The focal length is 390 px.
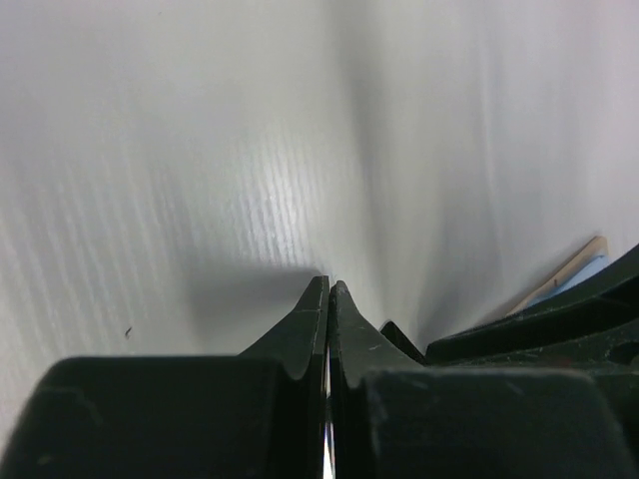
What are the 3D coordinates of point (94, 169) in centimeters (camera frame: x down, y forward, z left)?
(-2.0, 11.1, 6.6)

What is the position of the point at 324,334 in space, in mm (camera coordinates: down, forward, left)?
(23, 93, 0)

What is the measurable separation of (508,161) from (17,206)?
20.0 cm

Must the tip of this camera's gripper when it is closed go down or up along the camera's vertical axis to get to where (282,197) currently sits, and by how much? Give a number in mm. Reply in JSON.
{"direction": "up", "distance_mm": 35}

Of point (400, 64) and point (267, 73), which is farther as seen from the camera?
point (400, 64)

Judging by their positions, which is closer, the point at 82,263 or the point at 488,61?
the point at 82,263

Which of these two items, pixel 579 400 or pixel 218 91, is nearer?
pixel 579 400

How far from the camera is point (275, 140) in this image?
5.34 inches

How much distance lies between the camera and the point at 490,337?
6.42 inches

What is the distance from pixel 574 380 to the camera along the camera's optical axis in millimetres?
33

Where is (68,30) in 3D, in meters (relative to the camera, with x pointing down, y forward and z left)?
(-0.057, 0.104, 0.069)

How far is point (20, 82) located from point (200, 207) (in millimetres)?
56

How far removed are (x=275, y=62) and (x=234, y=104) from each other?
0.021m

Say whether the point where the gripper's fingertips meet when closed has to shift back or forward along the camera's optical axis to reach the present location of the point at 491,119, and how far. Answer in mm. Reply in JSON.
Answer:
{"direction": "forward", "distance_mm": 36}

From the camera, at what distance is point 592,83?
0.221 metres

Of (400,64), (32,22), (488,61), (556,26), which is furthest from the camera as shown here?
(556,26)

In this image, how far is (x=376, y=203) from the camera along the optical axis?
0.523 ft

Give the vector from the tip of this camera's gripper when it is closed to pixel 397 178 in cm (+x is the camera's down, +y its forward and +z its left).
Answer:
(-4.5, 1.4, -3.0)

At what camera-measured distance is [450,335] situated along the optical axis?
0.191 metres

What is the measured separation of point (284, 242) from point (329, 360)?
7.0 cm

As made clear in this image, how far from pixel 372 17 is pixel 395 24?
0.011 metres

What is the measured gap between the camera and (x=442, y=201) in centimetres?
17.7

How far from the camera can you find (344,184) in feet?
0.496

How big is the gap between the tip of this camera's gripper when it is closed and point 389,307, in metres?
0.036

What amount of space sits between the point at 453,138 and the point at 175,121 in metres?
0.118

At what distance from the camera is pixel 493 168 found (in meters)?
0.190

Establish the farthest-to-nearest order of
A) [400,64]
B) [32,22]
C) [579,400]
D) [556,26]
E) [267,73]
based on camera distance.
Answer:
[556,26], [400,64], [267,73], [32,22], [579,400]
